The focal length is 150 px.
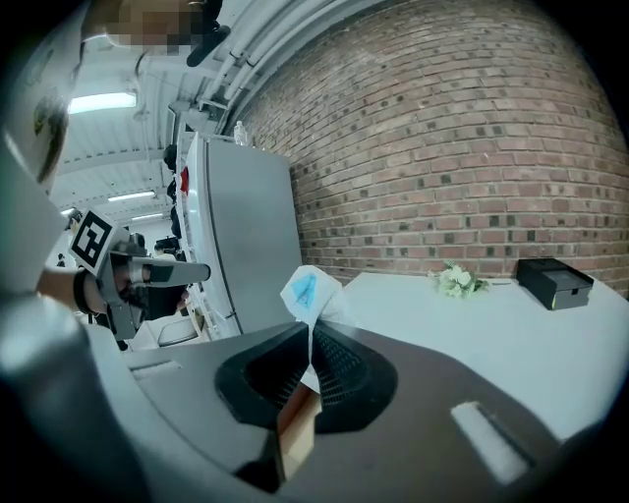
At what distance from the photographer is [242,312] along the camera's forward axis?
2.125ft

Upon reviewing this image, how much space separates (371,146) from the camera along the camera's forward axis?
59.1 cm

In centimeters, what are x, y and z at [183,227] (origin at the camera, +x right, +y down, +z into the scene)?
(-90.2, -15.2, 82.2)

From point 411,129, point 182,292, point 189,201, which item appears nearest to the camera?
point 182,292

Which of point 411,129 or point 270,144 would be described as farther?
point 270,144

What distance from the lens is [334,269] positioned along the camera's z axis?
892 millimetres

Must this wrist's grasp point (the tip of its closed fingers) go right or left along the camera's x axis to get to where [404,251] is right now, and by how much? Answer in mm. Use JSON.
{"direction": "right", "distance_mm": 417}

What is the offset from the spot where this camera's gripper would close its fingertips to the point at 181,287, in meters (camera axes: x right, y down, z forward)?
(-0.190, 0.003, 0.067)

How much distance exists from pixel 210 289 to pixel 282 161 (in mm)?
835

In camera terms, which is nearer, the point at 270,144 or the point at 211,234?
the point at 211,234

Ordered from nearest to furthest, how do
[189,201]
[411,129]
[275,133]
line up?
[411,129] < [189,201] < [275,133]

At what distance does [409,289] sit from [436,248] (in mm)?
220

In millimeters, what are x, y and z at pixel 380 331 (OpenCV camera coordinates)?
(167, 206, 324)

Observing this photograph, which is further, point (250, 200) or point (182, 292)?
point (250, 200)

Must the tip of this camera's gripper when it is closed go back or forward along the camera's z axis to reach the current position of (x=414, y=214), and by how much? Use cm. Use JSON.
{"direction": "forward", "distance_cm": 44.6}

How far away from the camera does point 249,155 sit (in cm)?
65.7

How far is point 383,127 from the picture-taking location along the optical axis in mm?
527

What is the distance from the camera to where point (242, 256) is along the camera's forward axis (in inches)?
25.92

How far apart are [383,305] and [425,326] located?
15.3cm

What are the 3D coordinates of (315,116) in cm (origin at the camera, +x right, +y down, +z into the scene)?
(1.2, -81.5, 72.7)

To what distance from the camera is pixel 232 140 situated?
1063 millimetres

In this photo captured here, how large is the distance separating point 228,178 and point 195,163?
16.4cm

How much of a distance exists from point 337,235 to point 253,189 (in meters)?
0.52

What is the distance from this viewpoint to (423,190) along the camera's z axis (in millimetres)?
505

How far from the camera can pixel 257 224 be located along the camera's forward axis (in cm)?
71.6

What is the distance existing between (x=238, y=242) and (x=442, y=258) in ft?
2.96

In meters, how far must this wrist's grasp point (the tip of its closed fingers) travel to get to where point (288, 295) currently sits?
0.02
